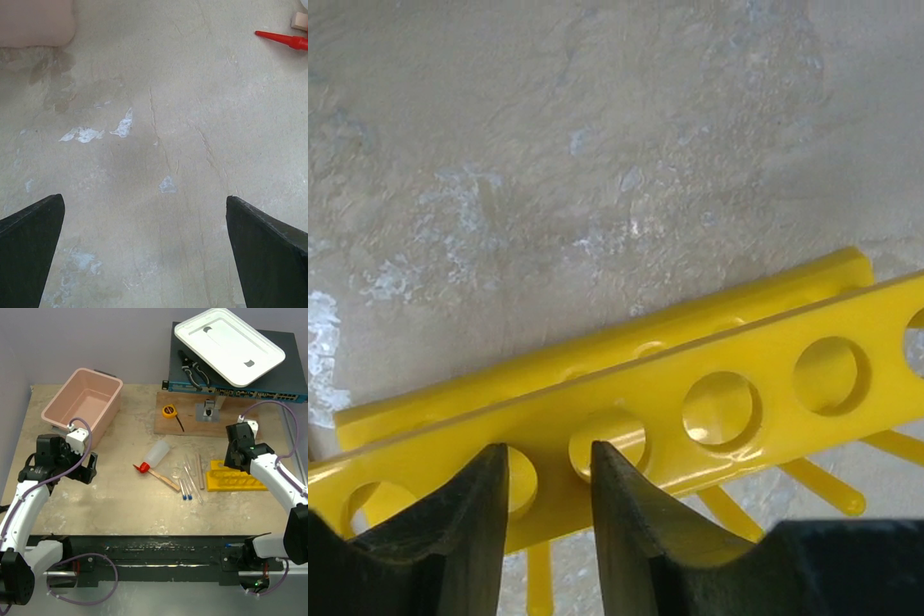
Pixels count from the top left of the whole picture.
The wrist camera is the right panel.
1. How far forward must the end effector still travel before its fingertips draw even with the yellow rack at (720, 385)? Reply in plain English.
Along the tool axis, the yellow rack at (720, 385) sits beyond the tool tip by 0.02 m.
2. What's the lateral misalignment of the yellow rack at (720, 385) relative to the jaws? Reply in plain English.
The TCP must translate sideways to align with the yellow rack at (720, 385), by 0.05 m right.
